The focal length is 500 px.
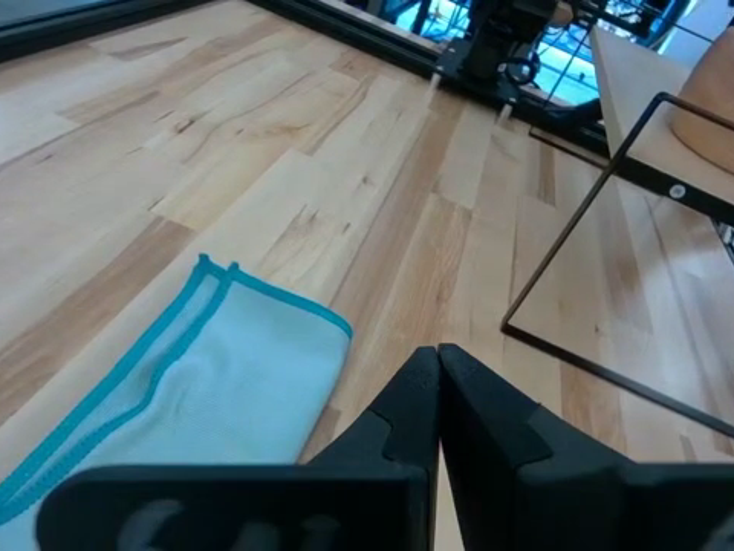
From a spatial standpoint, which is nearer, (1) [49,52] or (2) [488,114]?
(1) [49,52]

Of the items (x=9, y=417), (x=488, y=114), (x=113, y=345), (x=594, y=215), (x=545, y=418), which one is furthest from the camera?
(x=488, y=114)

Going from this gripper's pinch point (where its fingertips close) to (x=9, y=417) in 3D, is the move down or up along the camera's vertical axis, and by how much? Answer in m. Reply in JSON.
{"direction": "down", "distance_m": 0.041}

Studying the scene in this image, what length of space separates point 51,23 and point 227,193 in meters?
0.25

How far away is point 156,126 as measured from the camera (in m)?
0.41

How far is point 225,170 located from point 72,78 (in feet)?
0.53

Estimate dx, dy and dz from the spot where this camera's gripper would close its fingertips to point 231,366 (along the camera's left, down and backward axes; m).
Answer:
(0.082, 0.025, -0.140)

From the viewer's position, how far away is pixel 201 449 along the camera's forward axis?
21.6 centimetres

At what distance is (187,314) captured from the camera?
267mm

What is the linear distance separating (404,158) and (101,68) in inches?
11.31

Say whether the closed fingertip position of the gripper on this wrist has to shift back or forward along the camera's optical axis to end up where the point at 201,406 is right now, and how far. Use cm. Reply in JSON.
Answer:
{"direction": "forward", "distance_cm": 12.2}

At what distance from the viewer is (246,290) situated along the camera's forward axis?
0.28m

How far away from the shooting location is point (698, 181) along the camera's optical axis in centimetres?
26.5

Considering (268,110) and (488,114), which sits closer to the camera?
(268,110)

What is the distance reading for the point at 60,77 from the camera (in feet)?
1.38

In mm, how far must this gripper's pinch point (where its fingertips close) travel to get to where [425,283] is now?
261

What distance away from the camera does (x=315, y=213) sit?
390 mm

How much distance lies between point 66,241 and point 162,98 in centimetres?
20.3

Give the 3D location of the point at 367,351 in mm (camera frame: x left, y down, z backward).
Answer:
(-1, 46, -304)

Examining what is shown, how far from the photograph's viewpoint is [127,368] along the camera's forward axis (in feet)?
0.78

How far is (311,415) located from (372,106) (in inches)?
16.62

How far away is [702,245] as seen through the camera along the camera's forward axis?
57.9cm

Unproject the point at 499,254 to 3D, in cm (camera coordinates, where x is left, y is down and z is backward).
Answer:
(-11.5, -1.8, -42.7)

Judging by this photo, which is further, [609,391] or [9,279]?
[609,391]

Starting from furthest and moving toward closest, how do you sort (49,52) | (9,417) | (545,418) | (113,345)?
1. (49,52)
2. (113,345)
3. (9,417)
4. (545,418)

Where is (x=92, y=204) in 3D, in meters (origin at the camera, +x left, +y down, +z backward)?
(0.177, -0.046, -0.326)

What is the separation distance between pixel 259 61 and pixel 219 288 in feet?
1.25
